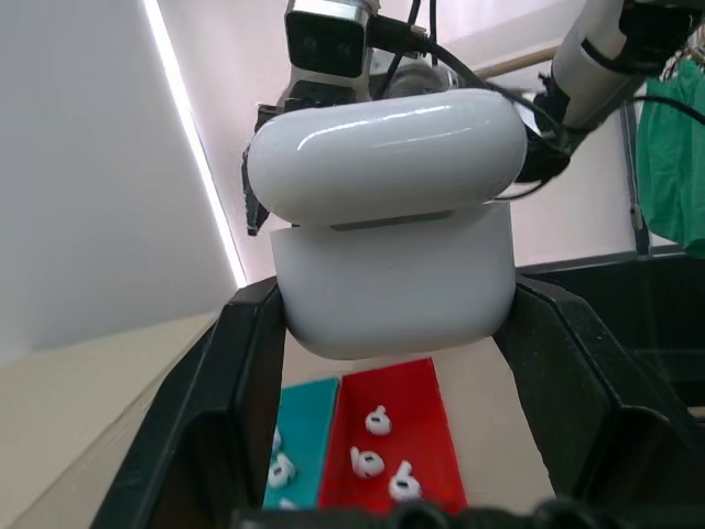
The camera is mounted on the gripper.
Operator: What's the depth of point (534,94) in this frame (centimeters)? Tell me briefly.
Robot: The depth of point (534,94) is 35.6 cm.
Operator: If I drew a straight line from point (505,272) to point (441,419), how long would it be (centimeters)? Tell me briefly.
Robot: Taking depth into account, point (505,272) and point (441,419) are 24.5 cm apart.
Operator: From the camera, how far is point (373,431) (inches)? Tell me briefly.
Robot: The estimated depth of point (373,431) from the camera is 12.0 in.
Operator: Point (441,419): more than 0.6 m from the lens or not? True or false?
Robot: false
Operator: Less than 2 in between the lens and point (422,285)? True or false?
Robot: false
